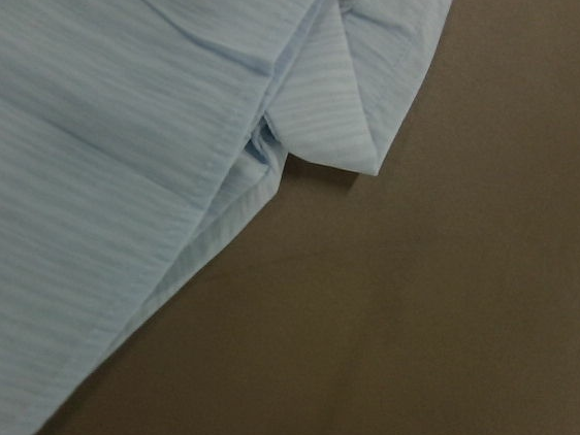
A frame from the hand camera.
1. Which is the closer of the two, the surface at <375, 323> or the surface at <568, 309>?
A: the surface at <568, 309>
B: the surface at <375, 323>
B
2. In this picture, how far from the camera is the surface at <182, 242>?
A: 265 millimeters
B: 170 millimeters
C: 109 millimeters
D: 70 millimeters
B
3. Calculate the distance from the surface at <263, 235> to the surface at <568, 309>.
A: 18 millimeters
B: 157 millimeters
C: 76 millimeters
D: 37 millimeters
B
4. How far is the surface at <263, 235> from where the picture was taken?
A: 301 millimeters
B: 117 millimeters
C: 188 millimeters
C
